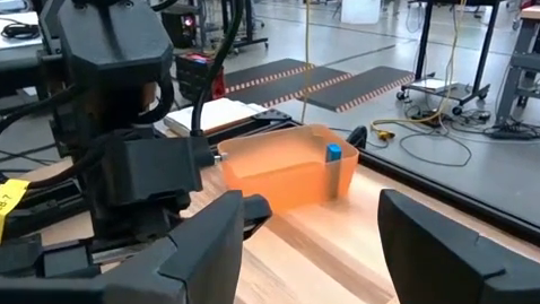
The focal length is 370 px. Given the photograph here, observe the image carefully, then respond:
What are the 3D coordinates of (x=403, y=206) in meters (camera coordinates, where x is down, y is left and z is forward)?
(0.013, -0.033, 0.091)

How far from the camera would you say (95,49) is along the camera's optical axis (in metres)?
0.202

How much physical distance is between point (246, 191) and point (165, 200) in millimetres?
255

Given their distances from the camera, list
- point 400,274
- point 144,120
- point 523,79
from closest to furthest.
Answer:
point 400,274 → point 144,120 → point 523,79

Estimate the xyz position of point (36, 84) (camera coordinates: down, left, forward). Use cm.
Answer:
(-14.1, 48.6, 75.9)

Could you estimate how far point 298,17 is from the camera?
230.31 inches

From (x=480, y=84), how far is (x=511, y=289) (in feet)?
12.092

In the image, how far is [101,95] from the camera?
0.711ft

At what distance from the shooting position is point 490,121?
2.832m

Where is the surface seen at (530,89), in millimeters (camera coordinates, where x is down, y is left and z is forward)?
(-453, -1897, 2610)

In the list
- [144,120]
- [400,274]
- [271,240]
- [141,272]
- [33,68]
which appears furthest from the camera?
[33,68]

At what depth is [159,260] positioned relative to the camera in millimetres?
66

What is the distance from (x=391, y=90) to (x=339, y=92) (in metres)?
0.500

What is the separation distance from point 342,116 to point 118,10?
2783 mm

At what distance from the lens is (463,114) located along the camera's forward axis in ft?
9.526

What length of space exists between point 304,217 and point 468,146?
92.83 inches

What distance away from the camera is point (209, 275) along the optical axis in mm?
75

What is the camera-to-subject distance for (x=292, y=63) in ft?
14.021

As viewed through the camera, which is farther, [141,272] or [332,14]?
[332,14]

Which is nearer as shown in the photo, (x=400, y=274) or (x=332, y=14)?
(x=400, y=274)

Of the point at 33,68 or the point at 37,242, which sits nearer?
the point at 37,242

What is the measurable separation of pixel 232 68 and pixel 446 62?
89.07 inches

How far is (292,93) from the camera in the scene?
11.069 ft
